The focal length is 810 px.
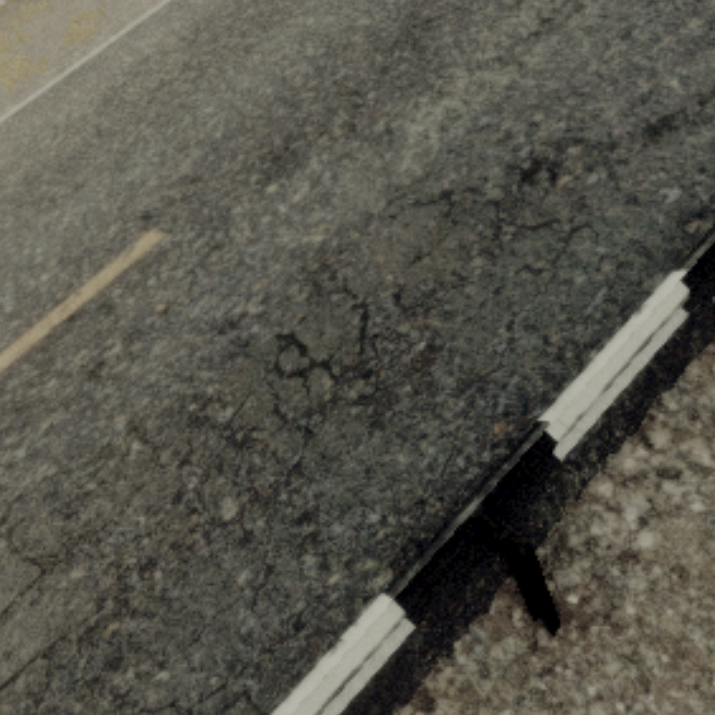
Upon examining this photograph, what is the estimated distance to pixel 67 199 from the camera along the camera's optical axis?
284 inches

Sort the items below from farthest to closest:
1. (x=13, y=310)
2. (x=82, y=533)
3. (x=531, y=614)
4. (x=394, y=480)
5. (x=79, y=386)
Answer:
(x=13, y=310), (x=79, y=386), (x=82, y=533), (x=394, y=480), (x=531, y=614)

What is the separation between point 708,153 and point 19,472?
4877mm

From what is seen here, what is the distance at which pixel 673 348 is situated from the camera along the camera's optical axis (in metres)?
4.43

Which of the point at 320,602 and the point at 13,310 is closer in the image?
the point at 320,602

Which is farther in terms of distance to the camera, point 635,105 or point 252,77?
point 252,77

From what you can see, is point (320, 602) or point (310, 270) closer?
point (320, 602)

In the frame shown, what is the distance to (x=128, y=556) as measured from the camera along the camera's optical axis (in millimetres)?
4621

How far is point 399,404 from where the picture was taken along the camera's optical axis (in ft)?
15.4

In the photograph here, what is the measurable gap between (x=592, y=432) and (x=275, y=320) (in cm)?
223

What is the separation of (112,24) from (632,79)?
6.64 meters

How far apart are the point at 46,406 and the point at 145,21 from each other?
548 centimetres

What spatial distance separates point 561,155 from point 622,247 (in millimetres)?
985

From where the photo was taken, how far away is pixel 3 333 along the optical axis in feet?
20.5

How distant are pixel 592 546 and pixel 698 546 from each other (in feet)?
1.67

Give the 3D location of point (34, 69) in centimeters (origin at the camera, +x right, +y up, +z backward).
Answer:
(-365, 326, -969)

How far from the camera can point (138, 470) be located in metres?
4.98

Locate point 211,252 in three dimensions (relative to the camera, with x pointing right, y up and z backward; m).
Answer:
(-1.05, 0.76, -6.07)

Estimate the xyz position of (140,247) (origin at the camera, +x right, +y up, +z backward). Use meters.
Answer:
(-1.63, 0.83, -6.38)

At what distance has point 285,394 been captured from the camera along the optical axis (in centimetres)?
500

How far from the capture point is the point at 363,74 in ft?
22.7

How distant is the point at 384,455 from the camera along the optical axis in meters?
4.52

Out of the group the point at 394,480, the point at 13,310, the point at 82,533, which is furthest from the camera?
the point at 13,310
